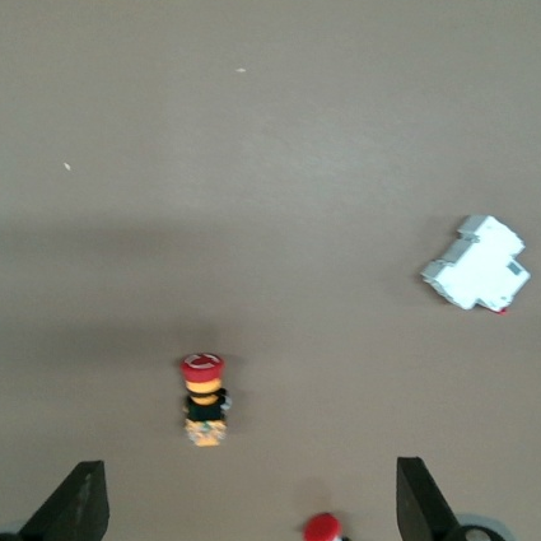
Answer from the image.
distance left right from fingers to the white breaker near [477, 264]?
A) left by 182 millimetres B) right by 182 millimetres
B
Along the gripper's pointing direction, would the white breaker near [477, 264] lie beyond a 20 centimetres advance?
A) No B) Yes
B
